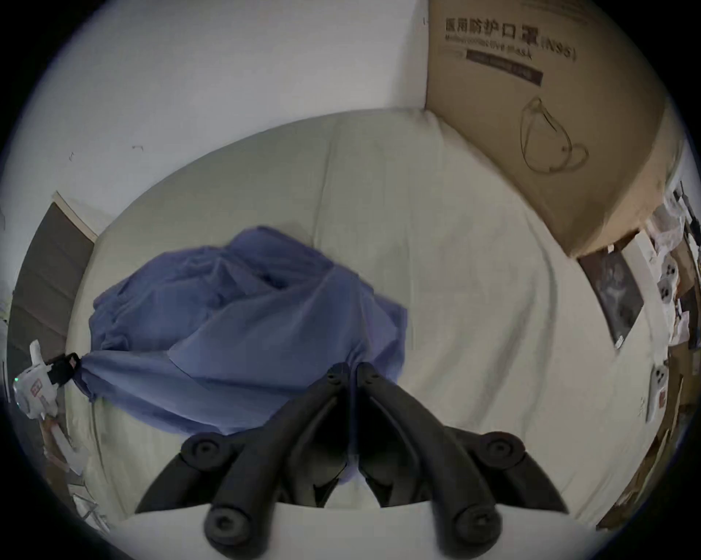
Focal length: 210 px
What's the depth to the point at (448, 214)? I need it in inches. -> The camera is 9.0 inches from the point at (448, 214).
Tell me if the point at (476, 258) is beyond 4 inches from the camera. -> yes
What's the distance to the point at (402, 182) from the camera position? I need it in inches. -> Maybe 10.4 inches.
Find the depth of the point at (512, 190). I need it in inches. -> 9.7 inches or so.
